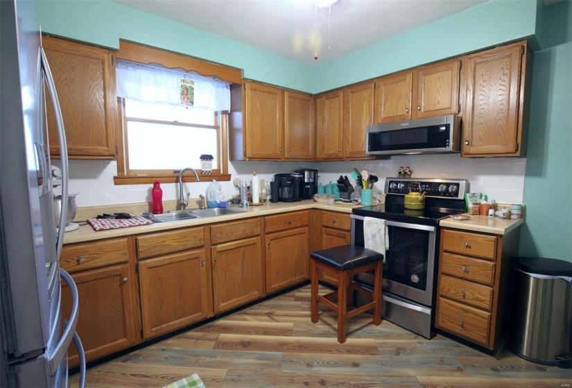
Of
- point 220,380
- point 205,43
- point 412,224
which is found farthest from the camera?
point 205,43

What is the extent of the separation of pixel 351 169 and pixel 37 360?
10.3 ft

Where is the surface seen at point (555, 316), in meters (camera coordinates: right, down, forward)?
(1.72, 0.78, 1.76)

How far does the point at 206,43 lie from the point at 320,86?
1387 mm

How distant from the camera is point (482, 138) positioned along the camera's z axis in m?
2.10

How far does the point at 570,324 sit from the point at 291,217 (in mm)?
2100

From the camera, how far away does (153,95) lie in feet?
7.86

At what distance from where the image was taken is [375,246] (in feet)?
7.60

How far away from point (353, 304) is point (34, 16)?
2.75m

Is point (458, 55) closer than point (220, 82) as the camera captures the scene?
Yes

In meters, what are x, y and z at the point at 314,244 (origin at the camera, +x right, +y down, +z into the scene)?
(0.30, 0.54, 2.92)

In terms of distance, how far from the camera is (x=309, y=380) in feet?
5.45

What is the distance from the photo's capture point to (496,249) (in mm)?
1754

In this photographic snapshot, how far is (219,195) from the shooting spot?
2.76m

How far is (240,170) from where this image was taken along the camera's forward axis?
10.1 ft

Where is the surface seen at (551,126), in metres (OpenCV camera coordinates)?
(1.97, -0.50, 2.04)

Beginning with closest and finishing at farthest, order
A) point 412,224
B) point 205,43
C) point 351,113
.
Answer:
point 412,224, point 205,43, point 351,113

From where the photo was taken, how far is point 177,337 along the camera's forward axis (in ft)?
6.83

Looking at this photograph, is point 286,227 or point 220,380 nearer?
point 220,380

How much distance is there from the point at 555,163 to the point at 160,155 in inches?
127

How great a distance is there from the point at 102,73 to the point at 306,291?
8.41 ft

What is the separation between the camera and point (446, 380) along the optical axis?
64.8 inches
